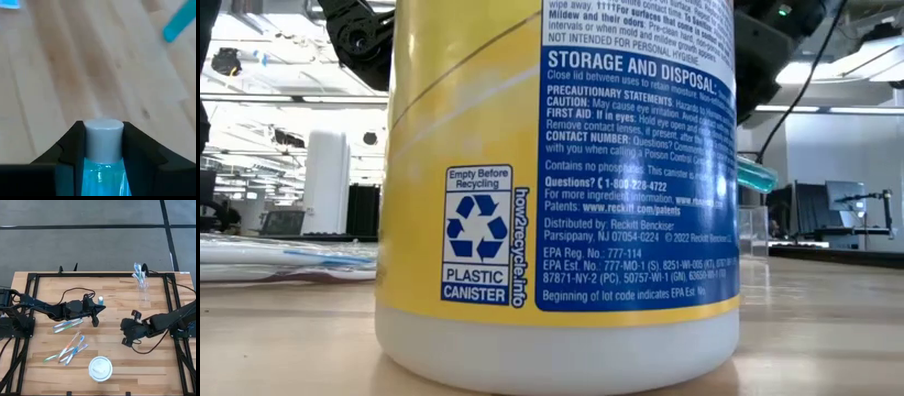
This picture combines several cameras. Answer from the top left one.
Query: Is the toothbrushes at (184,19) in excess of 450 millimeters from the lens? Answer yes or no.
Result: No.
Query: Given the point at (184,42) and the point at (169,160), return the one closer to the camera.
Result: That would be the point at (169,160).
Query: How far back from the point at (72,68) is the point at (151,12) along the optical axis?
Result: Something like 55 millimeters.
